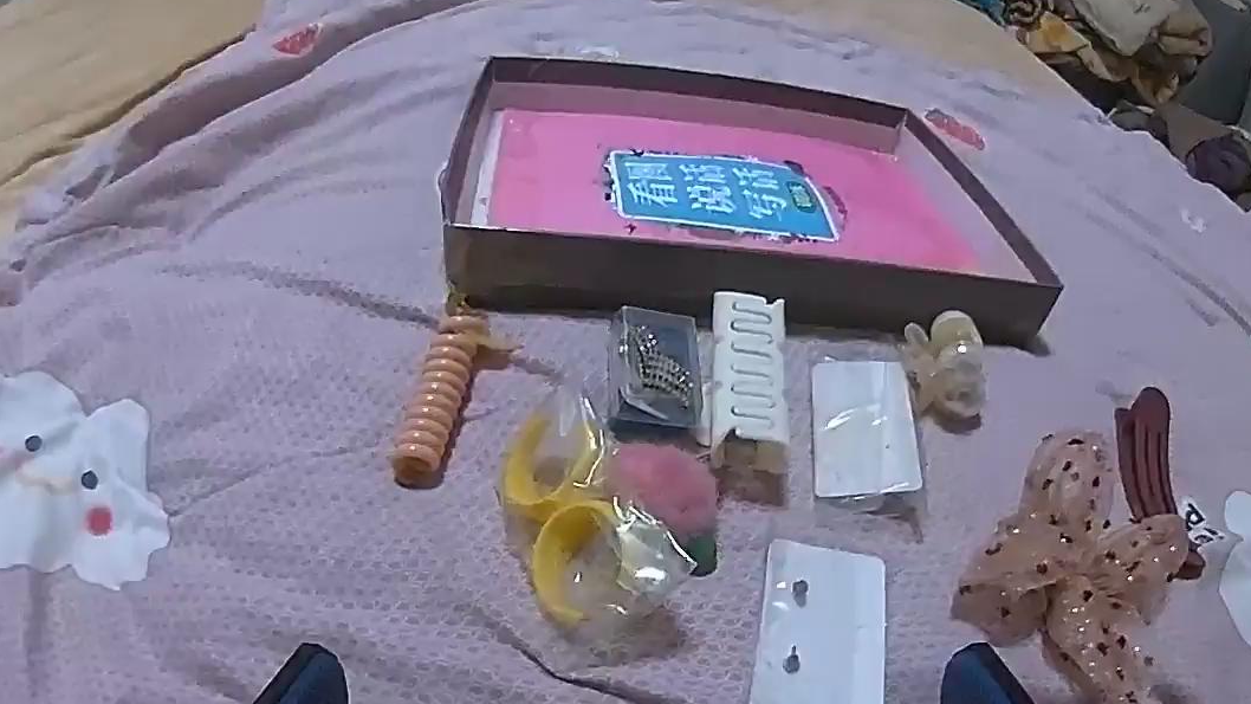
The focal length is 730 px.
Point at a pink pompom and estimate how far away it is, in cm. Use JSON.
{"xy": [662, 477], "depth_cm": 22.3}
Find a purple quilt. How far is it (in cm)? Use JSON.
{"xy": [117, 483], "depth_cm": 22.4}
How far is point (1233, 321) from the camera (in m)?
0.43
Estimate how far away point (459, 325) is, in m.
0.27
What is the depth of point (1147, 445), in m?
0.30
